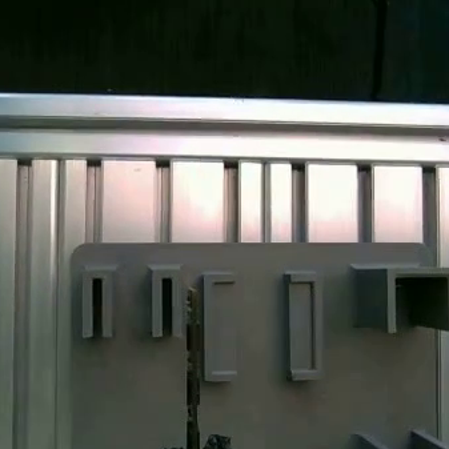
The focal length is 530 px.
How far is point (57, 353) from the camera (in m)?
0.30
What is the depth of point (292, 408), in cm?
29.5
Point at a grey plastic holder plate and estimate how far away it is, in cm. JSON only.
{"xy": [299, 381], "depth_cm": 29.6}
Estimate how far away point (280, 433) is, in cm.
29.4
